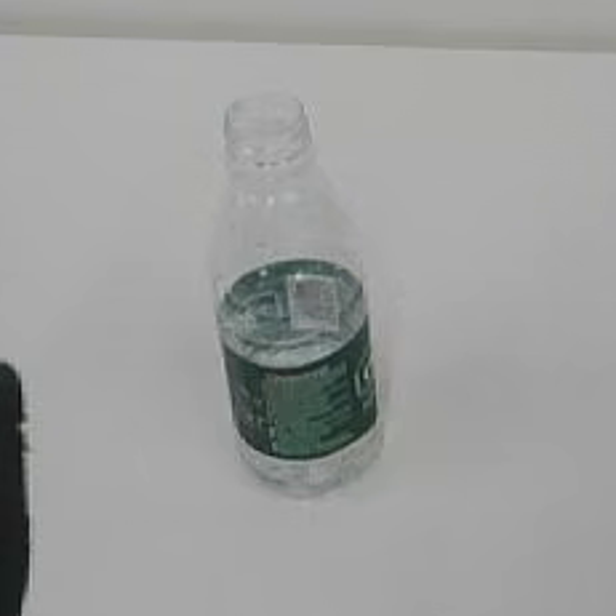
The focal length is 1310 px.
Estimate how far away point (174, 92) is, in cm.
75.5
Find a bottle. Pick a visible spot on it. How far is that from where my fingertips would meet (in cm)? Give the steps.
Where the fingertips would meet: at (356, 413), depth ~ 12.1 cm
Bottle: at (284, 265), depth ~ 47.7 cm
Forward = object depth - fingertip depth = 47.7 - 12.1 = 35.6 cm
Right of the fingertips ~ -3.0 cm
Down from the fingertips ~ 2.1 cm
Straight-line distance = sqrt(forward**2 + right**2 + down**2) = sqrt(35.6**2 + (-3.0)**2 + 2.1**2) = 35.8 cm
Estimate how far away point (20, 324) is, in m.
0.62
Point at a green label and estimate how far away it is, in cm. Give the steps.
Location: (300, 414)
Edges: (232, 409), (374, 385)
Size in the image = sqrt((374 - 232)**2 + (409 - 385)**2) = 144 px
Actual size ~ 5.6 cm
Depth = focal length * actual size / size in the image = 1310 * 5.6 / 144 = 50.9 cm
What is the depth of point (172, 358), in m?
0.59
